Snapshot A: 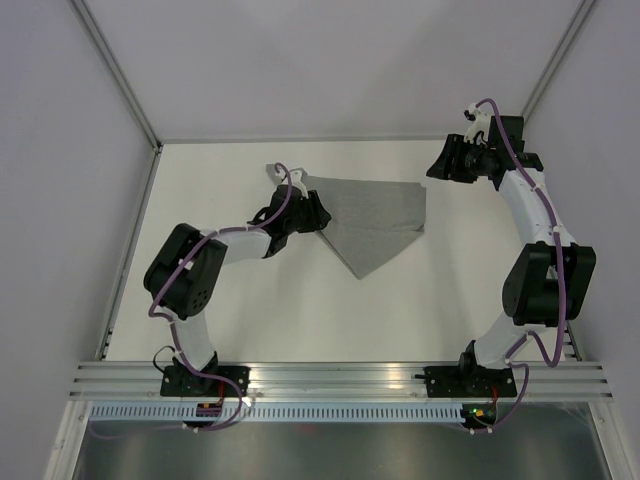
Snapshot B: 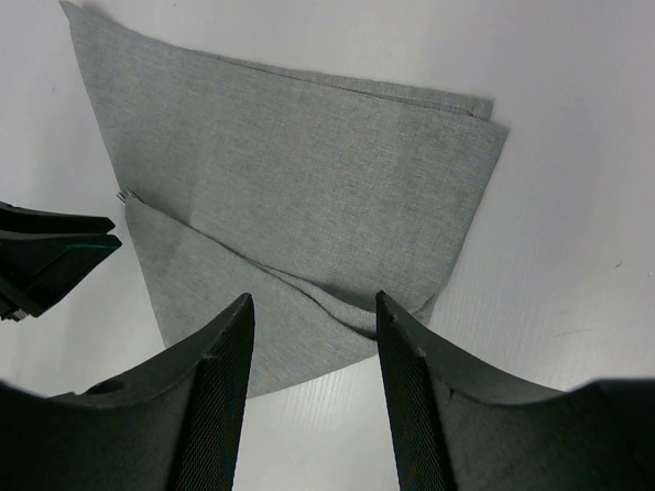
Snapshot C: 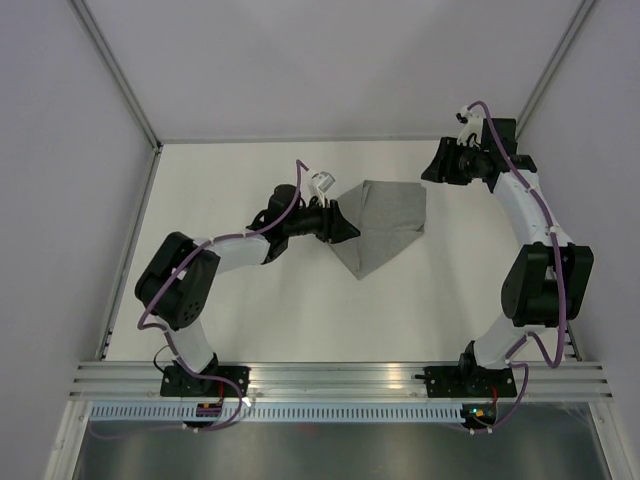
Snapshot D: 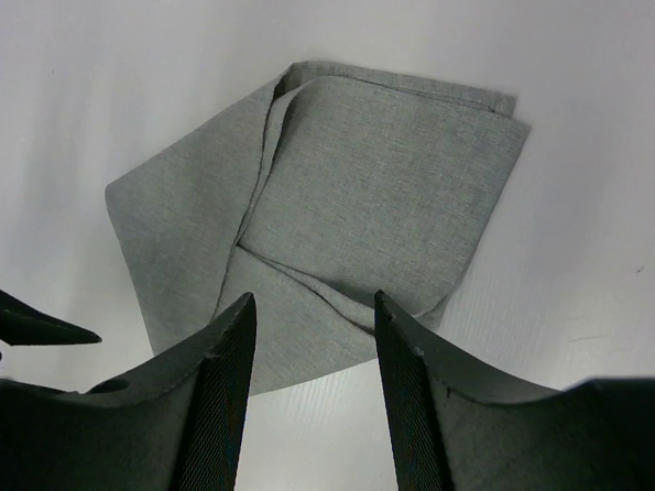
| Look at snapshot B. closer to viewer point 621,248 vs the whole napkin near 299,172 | point 621,248 |
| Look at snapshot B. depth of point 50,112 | 0.504 metres |
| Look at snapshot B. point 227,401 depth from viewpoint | 0.099 metres |
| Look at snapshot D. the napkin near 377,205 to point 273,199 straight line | 0.092 metres |
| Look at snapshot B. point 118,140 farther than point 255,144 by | 0.075 metres |
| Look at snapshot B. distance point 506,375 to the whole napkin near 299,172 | 0.305 metres |
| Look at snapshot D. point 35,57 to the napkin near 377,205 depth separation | 0.165 metres |
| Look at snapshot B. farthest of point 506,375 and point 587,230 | point 587,230 |
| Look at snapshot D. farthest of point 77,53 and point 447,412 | point 77,53 |
